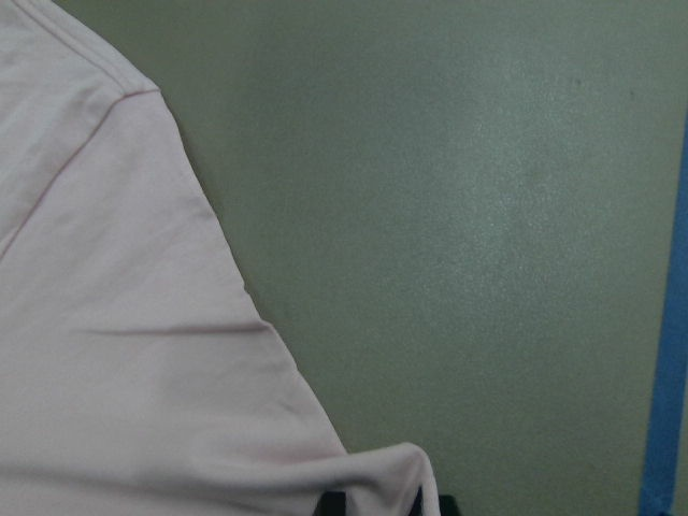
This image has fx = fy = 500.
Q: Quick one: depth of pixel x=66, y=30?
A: roughly 21.0 cm
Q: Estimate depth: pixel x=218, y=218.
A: roughly 18.4 cm
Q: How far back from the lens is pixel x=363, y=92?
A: roughly 19.9 cm
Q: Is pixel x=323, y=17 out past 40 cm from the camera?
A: no
